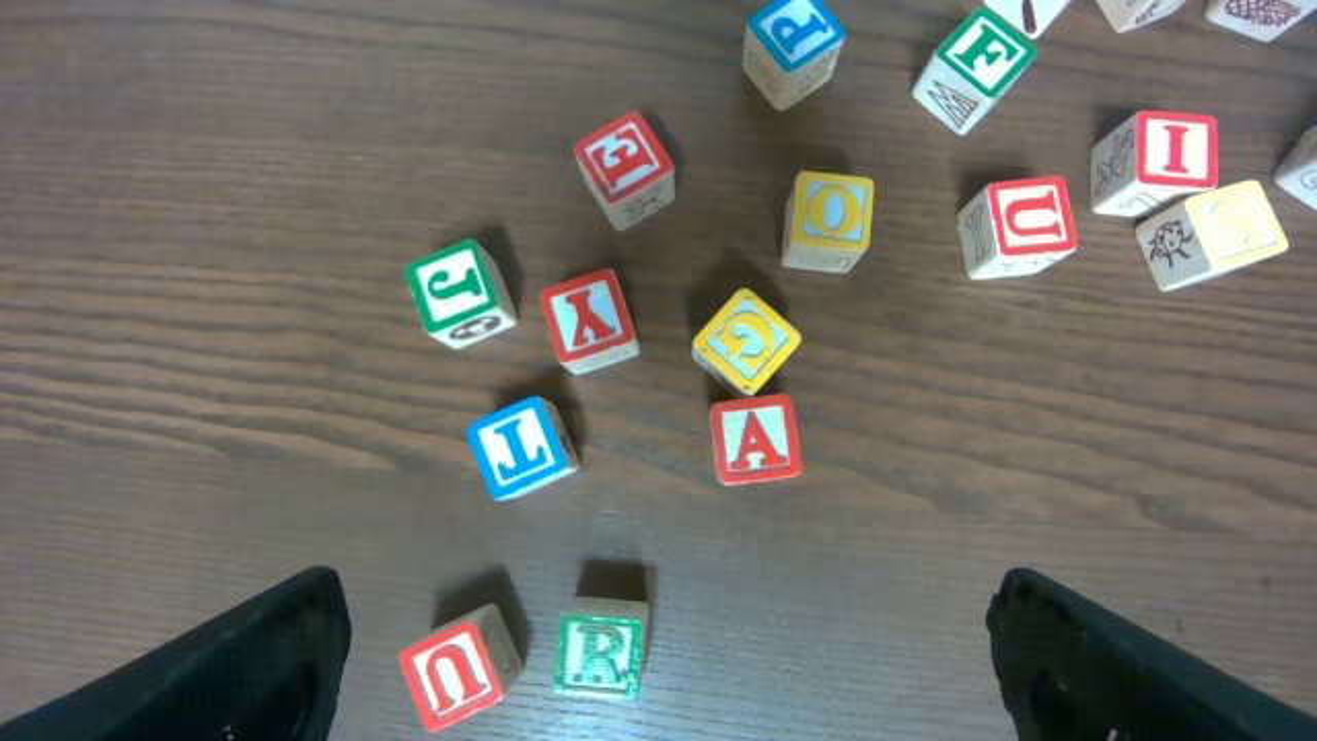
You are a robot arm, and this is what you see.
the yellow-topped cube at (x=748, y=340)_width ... 30 millimeters
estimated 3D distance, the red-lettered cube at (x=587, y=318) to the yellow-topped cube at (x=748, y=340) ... 60 millimeters
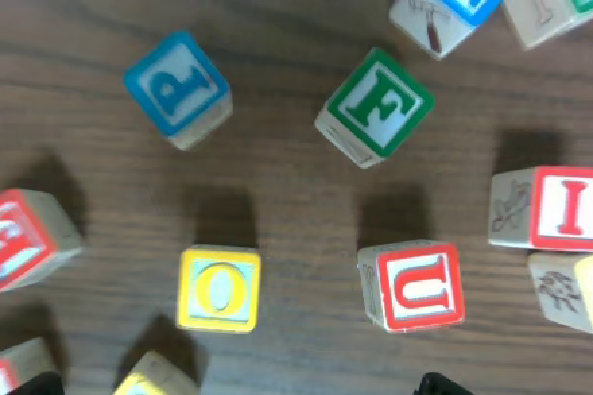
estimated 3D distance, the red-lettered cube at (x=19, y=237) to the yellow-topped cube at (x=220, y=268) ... 77 millimeters
